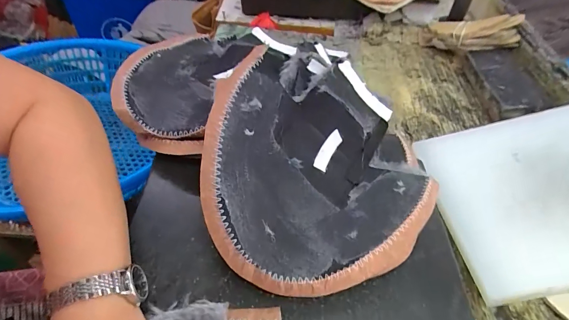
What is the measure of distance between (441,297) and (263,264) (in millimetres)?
160

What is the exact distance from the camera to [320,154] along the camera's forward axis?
12.57 inches

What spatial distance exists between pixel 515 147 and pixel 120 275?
0.415 meters

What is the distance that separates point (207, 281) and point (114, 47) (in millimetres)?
870

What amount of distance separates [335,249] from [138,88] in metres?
0.273

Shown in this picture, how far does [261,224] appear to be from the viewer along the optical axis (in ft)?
0.899

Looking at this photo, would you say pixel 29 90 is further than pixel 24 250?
No

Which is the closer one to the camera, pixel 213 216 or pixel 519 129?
pixel 213 216

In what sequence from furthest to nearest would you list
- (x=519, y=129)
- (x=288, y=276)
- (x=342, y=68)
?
(x=519, y=129) → (x=342, y=68) → (x=288, y=276)

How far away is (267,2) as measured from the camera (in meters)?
0.766

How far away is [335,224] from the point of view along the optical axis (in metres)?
0.286

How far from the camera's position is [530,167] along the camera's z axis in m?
0.356

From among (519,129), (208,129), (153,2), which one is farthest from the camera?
(153,2)

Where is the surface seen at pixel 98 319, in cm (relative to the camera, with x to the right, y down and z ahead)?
(-11.7, 10.0, 20.5)

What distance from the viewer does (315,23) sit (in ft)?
2.350

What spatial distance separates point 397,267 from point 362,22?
0.522 meters

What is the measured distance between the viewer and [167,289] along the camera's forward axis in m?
0.271

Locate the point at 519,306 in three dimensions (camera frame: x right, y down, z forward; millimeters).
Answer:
(227, 142, 317)

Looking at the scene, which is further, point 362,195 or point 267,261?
point 362,195

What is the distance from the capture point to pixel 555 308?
31.0 centimetres

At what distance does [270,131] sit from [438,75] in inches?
15.84

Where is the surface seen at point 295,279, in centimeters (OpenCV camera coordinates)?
(0.9, 9.6, 26.2)

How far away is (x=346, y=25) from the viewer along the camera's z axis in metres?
0.680
